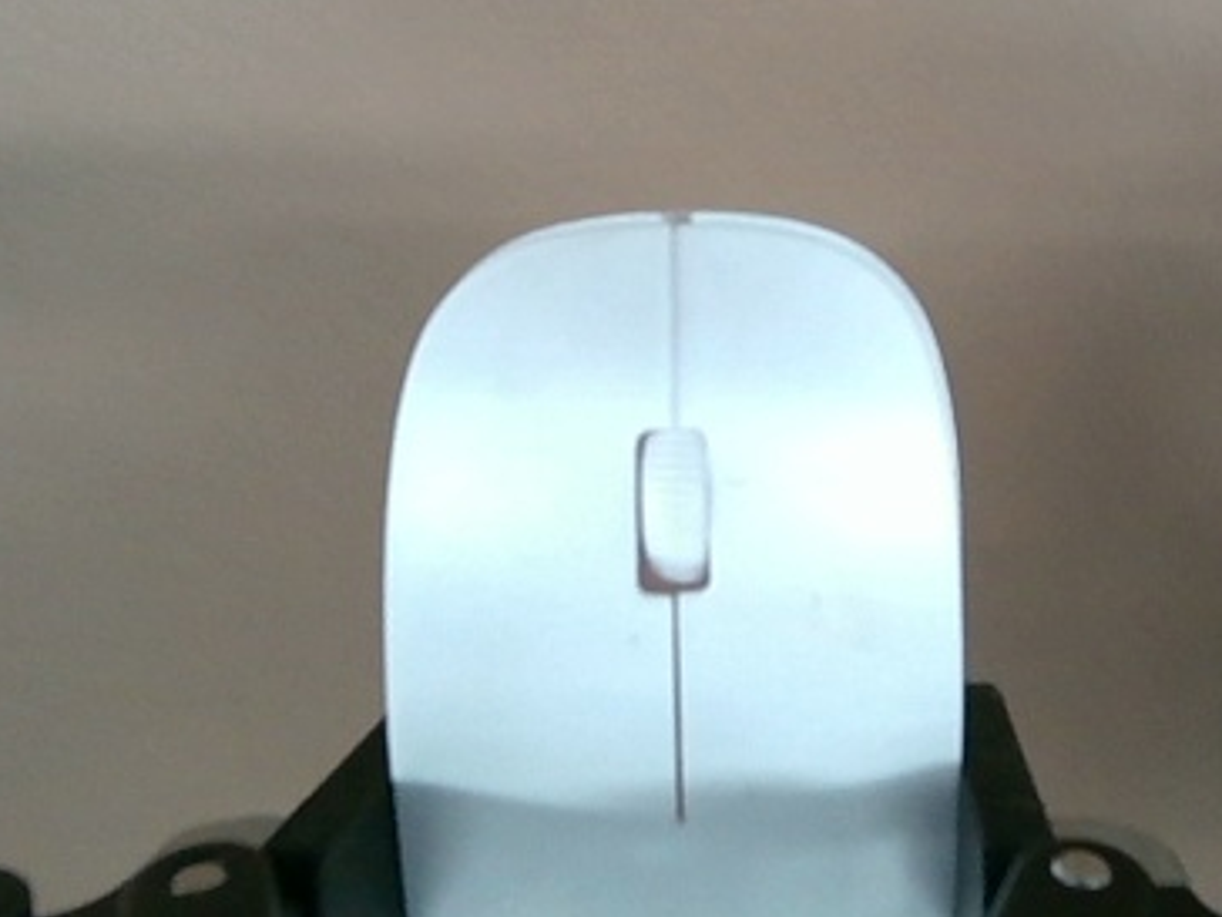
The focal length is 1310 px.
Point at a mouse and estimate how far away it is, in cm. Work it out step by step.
Position in the image: (676, 579)
Edge pixels: (387, 651), (961, 651)
Apparent span = 961 - 387 = 574 px
True span ≈ 5.5 cm
Depth = focal length · true span / apparent span = 1310 · 5.5 / 574 = 12.6 cm
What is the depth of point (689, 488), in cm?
12.3
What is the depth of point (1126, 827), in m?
0.243
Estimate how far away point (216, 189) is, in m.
0.233
